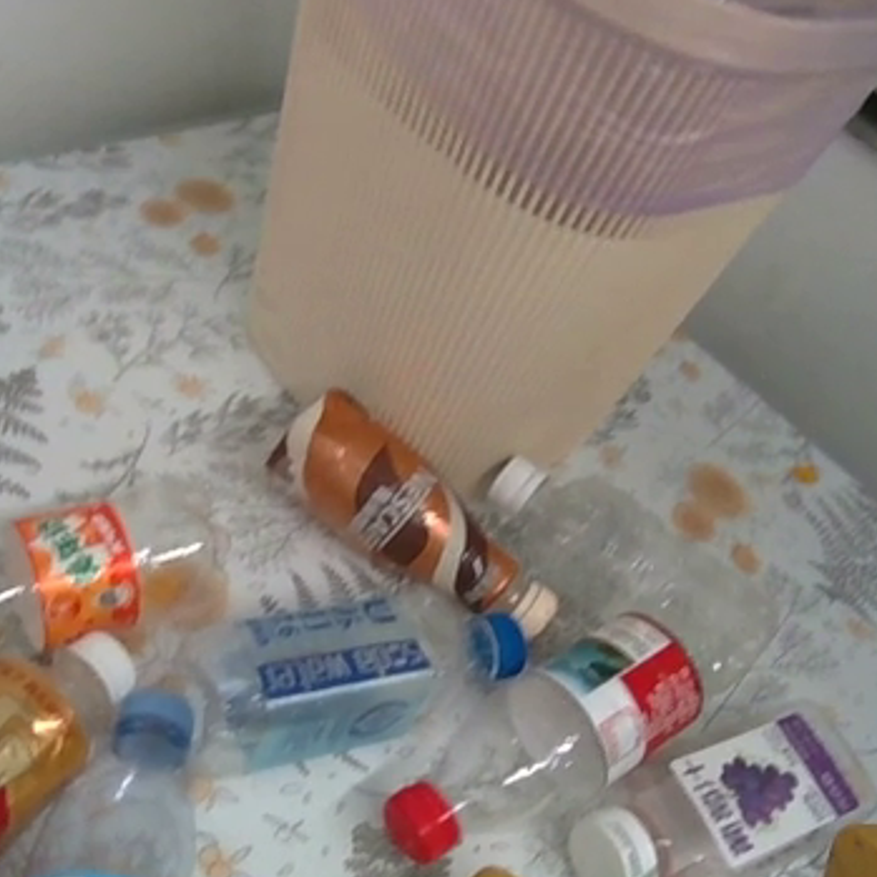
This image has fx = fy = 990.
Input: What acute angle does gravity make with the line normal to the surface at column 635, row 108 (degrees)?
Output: 85 degrees.
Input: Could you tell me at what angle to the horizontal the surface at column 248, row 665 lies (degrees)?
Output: 6 degrees.
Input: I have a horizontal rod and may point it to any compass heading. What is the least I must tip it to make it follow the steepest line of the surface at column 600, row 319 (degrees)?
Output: 86 degrees.
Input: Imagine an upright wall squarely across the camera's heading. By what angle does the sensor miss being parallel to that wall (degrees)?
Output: 42 degrees.
